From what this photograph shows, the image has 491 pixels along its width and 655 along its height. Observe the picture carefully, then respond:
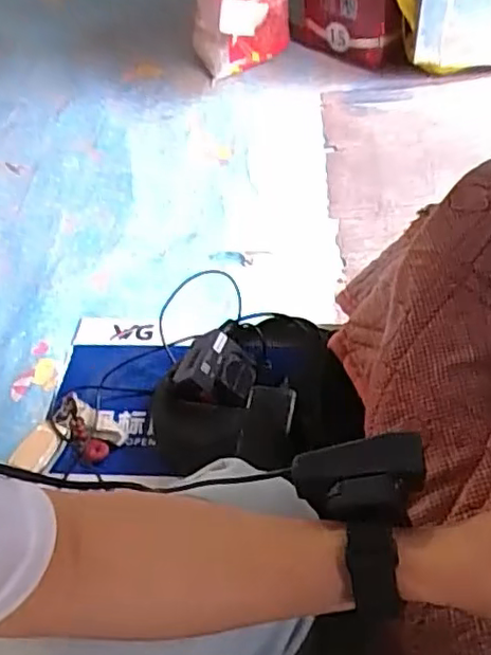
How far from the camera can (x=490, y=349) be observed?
470 millimetres

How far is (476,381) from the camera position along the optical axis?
17.94 inches

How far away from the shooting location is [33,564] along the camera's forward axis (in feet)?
1.007

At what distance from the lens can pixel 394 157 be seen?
1.380 m

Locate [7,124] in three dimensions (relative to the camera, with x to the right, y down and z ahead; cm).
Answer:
(-55.2, -47.5, 155.0)

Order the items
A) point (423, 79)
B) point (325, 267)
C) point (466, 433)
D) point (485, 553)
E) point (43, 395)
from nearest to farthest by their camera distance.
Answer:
point (485, 553) → point (466, 433) → point (43, 395) → point (325, 267) → point (423, 79)

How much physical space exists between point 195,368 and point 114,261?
63.4 cm

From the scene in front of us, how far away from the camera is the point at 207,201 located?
146.7cm

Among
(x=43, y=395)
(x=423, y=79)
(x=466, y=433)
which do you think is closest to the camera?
(x=466, y=433)

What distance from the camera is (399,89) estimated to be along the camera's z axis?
155.7 centimetres

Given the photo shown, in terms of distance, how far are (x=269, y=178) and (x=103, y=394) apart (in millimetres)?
811

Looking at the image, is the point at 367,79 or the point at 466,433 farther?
the point at 367,79

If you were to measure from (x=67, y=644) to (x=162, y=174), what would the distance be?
126.7cm

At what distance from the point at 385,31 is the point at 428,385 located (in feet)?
4.510

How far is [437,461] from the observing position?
0.432 metres

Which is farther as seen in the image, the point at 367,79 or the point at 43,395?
the point at 367,79

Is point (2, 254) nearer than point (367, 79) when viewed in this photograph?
Yes

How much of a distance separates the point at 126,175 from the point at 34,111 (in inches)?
15.06

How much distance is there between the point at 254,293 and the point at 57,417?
1.897ft

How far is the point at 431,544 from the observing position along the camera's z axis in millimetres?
307

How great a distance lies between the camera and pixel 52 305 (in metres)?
1.221

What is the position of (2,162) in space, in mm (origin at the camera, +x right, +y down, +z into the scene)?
(-551, -376, 1510)

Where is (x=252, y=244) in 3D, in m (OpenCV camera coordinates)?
(0.016, -0.167, 1.301)
